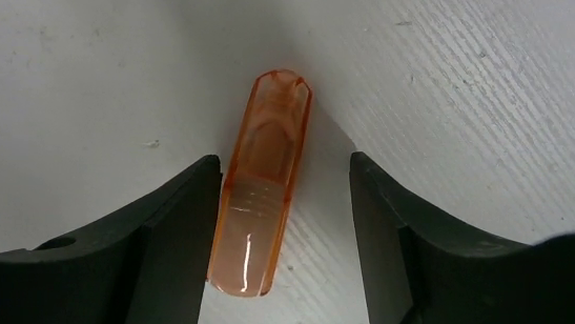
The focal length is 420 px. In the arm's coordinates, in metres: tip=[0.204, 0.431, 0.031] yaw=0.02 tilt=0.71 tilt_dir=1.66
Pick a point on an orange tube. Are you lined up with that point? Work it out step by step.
Orange tube: pixel (257, 195)
Going straight down, the gripper lands at: (285, 162)
Gap right in the picture: about -0.009 m
Gap up in the picture: about -0.010 m
Picture right, in the arm's axes = (cos(yaw), sin(yaw)) = (cos(0.02), sin(0.02)) = (1.000, 0.020)
Picture up, in the arm's axes = (-sin(yaw), cos(yaw)) = (-0.020, 1.000)
Move = gap right * picture right + gap up * picture up = -0.009 * (1.000, 0.020) + (-0.010) * (-0.020, 1.000) = (-0.009, -0.010) m
Target = tip + move = (0.204, 0.431) + (-0.009, -0.010) = (0.195, 0.421) m
Length of the move = sqrt((-0.009)^2 + (-0.010)^2) = 0.013 m
Lined up (within 0.02 m)? 0.013 < 0.02, so yes
